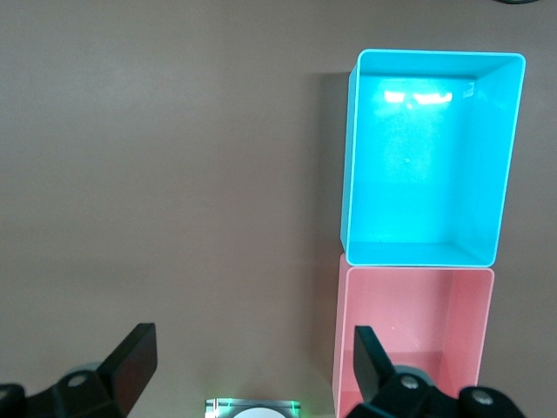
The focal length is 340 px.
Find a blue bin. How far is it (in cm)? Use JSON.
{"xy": [432, 119], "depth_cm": 58.2}
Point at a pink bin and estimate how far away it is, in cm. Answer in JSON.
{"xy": [426, 313], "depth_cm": 65.3}
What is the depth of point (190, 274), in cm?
63.2
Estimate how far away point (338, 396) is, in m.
0.58
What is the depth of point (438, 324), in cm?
65.8
